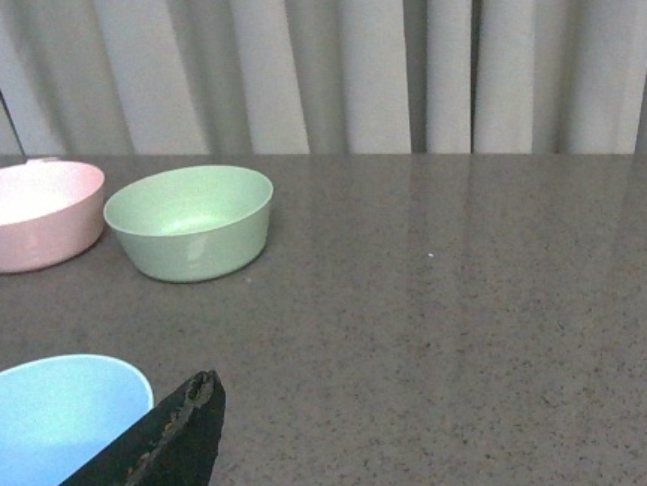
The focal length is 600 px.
Q1. how far is the round pink bowl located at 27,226 in front of gripper along the direction its pointing
A1. Approx. 28.0 cm

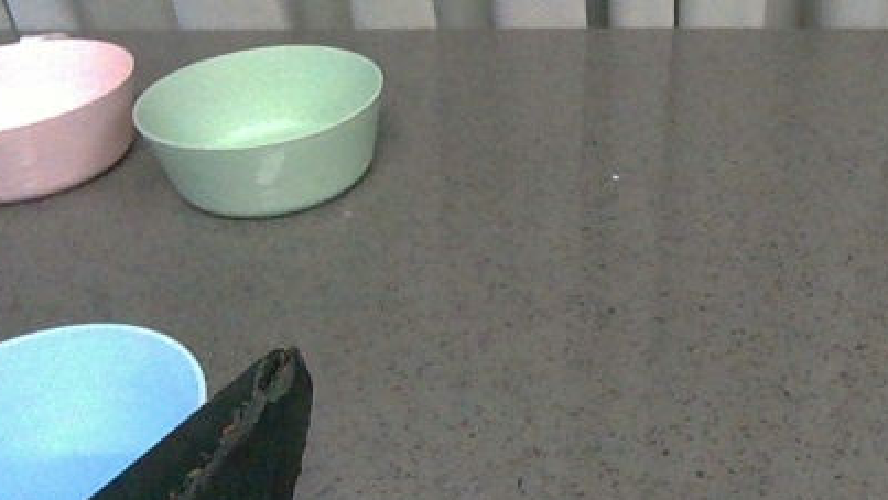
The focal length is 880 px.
Q2. how far is the round pink bowl located at 60,120 in front of gripper along the direction its pointing
A2. Approx. 29.1 cm

